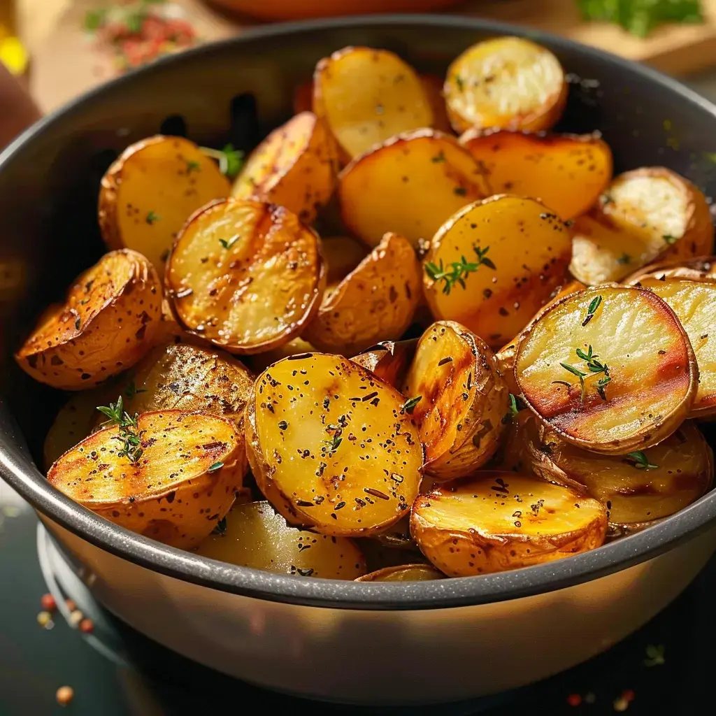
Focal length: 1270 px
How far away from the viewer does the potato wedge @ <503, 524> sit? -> 0.31 metres
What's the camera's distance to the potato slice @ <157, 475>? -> 0.32 metres
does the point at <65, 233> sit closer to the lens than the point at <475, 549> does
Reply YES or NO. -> NO
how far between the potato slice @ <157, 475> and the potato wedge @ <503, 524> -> 0.09 metres
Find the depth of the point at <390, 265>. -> 0.37 metres
